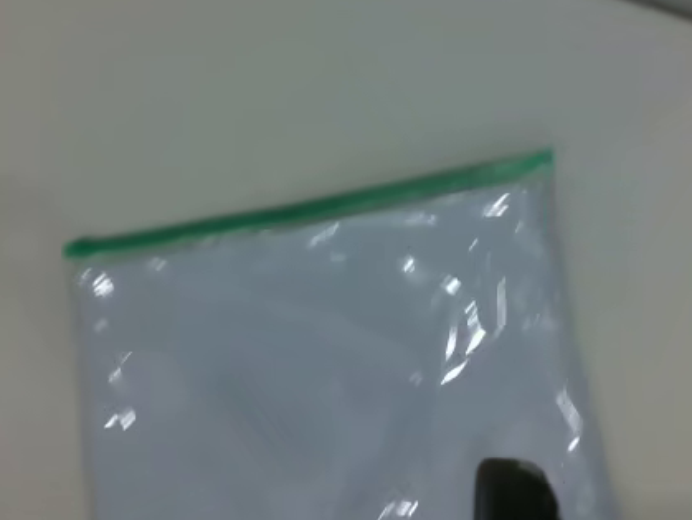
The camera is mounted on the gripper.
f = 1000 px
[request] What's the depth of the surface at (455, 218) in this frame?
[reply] It's roughly 63 cm from the lens.
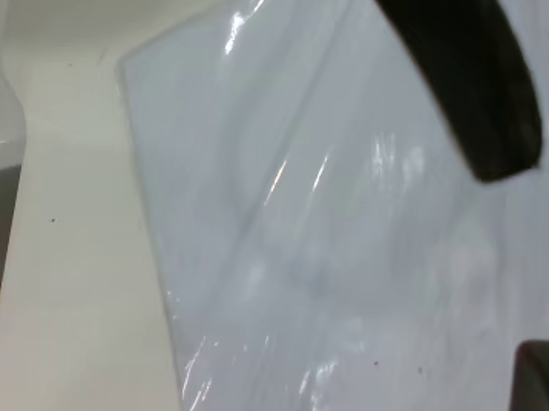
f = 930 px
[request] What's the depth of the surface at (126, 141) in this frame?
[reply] It's roughly 36 cm from the lens.
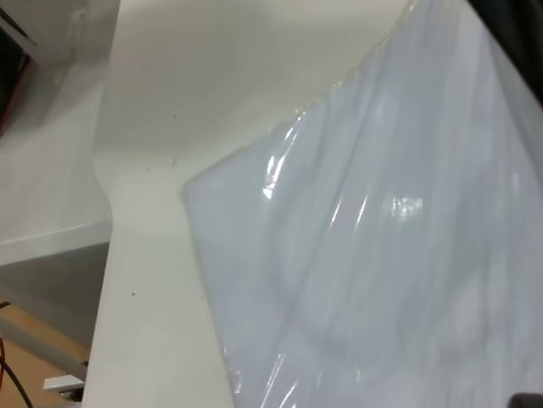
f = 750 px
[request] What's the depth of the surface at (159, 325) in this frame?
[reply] It's roughly 35 cm from the lens.
